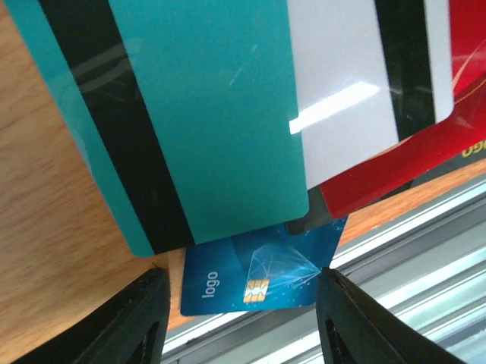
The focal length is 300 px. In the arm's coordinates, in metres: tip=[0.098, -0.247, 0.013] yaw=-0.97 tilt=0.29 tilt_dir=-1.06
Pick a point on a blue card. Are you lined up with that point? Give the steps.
Blue card: at (266, 268)
Going straight down, the gripper lands at: (238, 272)
Offset right in the image ≈ 0.009 m
Offset up in the image ≈ 0.000 m
Image right, in the arm's axes = (cos(yaw), sin(yaw)) = (cos(-0.97), sin(-0.97)) = (0.565, -0.825)
Image up, in the arm's axes = (-sin(yaw), cos(yaw)) = (0.825, 0.565)
Move = offset right × image right + offset up × image up = 0.009 × (0.565, -0.825) + 0.000 × (0.825, 0.565) = (0.005, -0.007) m
Goal = tip + move = (0.098, -0.247) + (0.005, -0.007) = (0.103, -0.254) m
Length of the move = √(0.005² + (-0.007)²) = 0.009 m
Lined up (within 0.02 m)? 0.009 < 0.02, so yes
